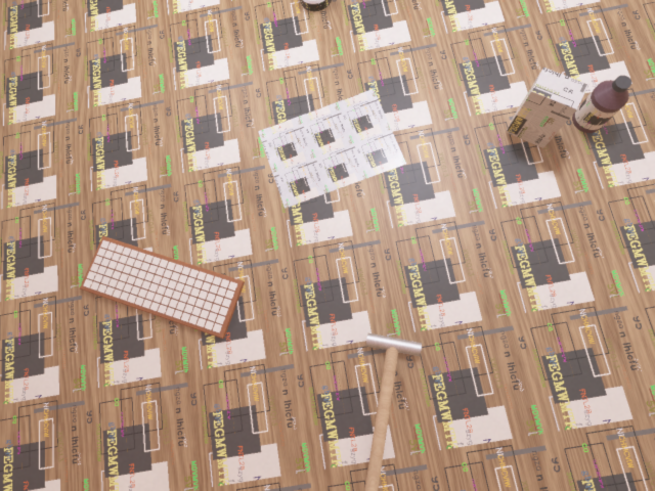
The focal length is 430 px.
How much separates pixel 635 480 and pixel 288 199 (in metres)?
0.880

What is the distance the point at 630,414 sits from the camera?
0.837 metres

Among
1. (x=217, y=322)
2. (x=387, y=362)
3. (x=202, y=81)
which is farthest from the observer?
(x=202, y=81)

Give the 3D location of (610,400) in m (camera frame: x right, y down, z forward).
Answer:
(0.550, 0.302, 0.846)

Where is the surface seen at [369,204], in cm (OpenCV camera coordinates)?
(9.6, -9.4, 98.4)

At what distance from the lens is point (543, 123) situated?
901 mm

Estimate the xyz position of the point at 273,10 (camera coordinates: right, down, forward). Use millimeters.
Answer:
(-140, -611, 1131)

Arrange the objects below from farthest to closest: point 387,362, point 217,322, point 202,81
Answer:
point 202,81 → point 217,322 → point 387,362

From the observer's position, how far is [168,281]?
0.968 m

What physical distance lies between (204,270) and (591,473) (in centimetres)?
87.0

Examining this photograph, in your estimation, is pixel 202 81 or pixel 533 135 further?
pixel 202 81

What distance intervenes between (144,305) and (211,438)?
31.8 centimetres

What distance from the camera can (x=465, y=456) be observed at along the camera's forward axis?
0.846 m

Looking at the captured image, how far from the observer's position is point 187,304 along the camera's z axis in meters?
0.954

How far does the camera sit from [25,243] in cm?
104.0

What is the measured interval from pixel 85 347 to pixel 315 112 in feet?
2.473

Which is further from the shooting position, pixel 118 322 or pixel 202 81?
pixel 202 81

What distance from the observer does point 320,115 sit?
1.048 meters

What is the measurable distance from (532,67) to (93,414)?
4.141 ft

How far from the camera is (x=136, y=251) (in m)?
0.991

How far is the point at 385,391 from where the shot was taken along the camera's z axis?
86.4 centimetres

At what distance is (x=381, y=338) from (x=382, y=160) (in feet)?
1.328
